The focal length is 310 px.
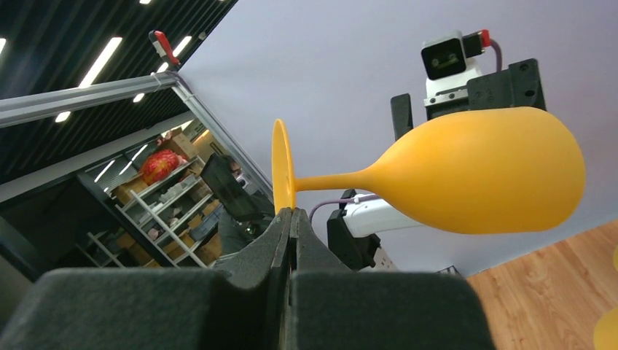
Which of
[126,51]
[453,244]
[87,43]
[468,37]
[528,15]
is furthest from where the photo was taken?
[126,51]

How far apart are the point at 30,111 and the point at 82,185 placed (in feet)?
14.259

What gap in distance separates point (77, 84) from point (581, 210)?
3.427 meters

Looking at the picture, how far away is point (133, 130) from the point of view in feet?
15.322

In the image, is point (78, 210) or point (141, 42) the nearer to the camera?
point (141, 42)

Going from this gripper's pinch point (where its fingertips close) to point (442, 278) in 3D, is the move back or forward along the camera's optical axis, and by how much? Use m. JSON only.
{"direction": "back", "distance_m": 0.116}

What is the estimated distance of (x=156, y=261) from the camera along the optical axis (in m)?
4.340

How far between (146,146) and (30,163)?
1413mm

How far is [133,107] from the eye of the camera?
419.1 centimetres

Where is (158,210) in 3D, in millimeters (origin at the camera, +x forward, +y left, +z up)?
(4251, 2012, -507)

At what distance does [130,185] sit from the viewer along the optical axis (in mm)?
4205

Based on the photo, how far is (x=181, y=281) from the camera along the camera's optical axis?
0.033 m

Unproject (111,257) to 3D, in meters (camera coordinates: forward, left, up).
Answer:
(4.413, 2.762, -1.203)

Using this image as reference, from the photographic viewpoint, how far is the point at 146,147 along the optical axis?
183.44 inches

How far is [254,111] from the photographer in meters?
0.861

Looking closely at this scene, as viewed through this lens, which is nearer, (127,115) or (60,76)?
(60,76)

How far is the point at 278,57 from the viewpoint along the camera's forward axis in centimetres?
78.7

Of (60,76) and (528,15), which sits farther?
(60,76)

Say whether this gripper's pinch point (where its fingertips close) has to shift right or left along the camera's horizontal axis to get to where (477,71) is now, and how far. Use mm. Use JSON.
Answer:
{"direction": "right", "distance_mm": 195}

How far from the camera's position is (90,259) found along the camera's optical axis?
4267 mm

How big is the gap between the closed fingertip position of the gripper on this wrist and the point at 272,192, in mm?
783

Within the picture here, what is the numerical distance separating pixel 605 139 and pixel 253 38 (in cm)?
84.1

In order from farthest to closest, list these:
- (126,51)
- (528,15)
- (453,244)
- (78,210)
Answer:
(78,210) → (126,51) → (453,244) → (528,15)

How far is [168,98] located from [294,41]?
14.934ft

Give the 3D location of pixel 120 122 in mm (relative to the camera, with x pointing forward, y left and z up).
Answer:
(4225, 2521, 693)

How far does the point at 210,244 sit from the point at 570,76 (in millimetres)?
4589

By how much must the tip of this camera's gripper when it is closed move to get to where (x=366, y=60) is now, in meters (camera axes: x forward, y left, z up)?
(0.591, -0.149, 0.285)
